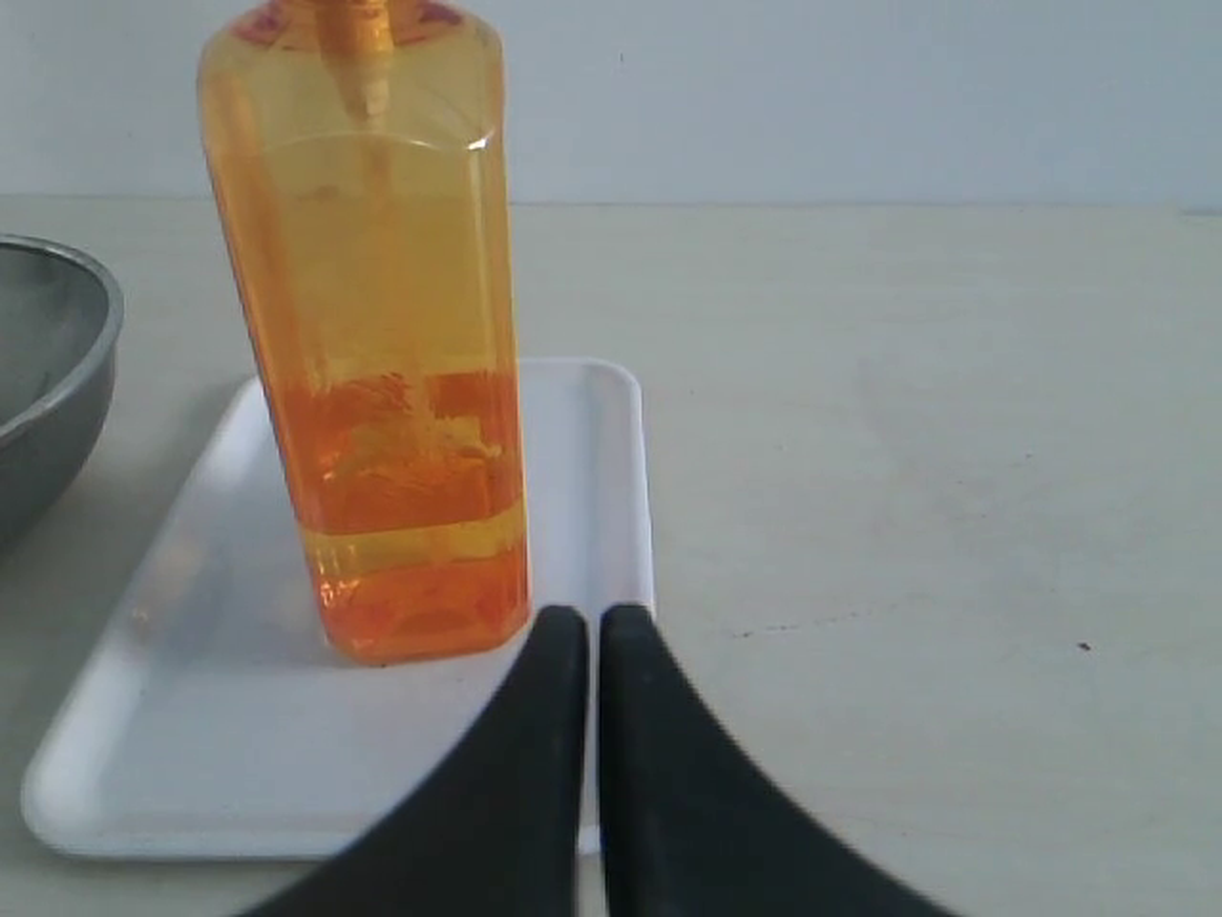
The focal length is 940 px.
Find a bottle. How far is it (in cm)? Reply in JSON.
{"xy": [354, 113], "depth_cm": 23.0}
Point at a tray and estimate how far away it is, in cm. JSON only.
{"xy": [214, 734], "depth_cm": 31.2}
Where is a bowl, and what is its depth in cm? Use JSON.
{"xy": [62, 300], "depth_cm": 43.3}
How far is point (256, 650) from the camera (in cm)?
34.0
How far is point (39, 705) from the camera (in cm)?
32.2
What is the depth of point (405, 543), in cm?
30.4
